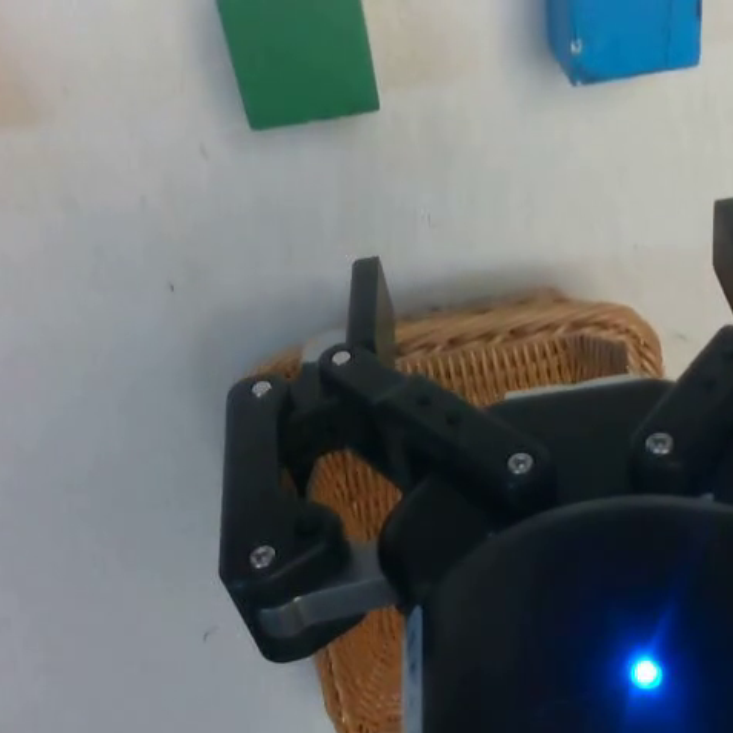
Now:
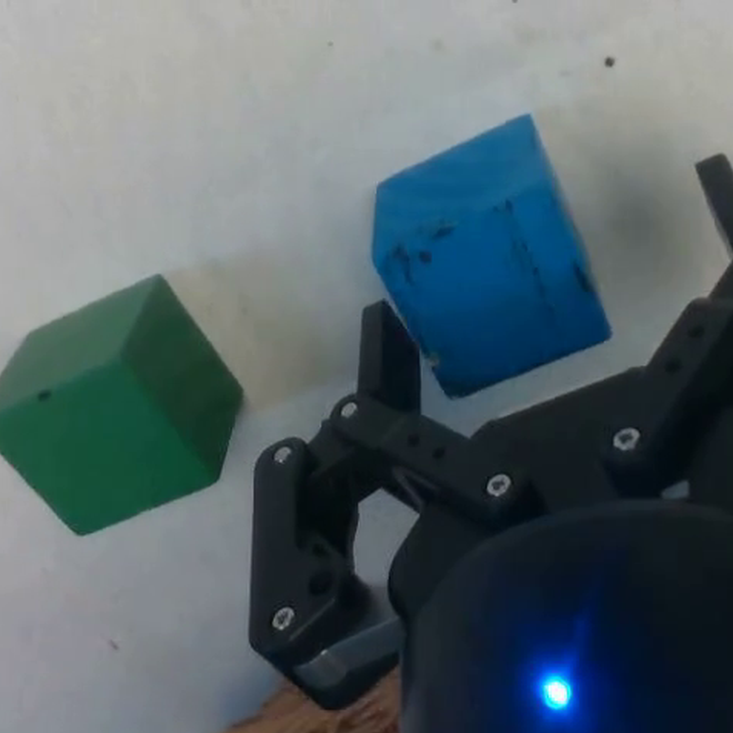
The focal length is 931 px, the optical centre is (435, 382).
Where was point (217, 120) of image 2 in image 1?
out of view
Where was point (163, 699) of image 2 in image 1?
[191, 354]
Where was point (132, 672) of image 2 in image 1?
[176, 320]
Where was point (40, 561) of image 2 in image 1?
[142, 188]
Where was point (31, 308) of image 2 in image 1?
out of view
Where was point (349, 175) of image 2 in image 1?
out of view
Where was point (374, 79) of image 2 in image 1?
out of view
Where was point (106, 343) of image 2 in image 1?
out of view
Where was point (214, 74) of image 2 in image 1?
out of view
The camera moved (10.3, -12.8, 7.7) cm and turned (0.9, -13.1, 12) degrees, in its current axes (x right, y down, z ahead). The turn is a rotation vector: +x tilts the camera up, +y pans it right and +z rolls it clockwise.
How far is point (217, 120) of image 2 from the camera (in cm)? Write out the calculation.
Match in image 1: out of view, so can't triangulate
Depth by eye: about 26.8 cm
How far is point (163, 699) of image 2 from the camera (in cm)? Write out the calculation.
Match in image 1: (191, 354)
Lens distortion: small
Without the rotation = (191, 354) rotated by (-0.9, 13.1, -12) degrees = (409, 397)
Shift in y = 397 - 699 = -302 px
Pixels from centre = 397 - 382 = 15 px
Depth = (focal length * move down - pixels from centre * move ahead) / shift = (931 * (-12.8) - 15 * 7.7) / (-302) = (-11916.8 - 115.5) / (-302) = -12032.3 / (-302) = 39.8 cm
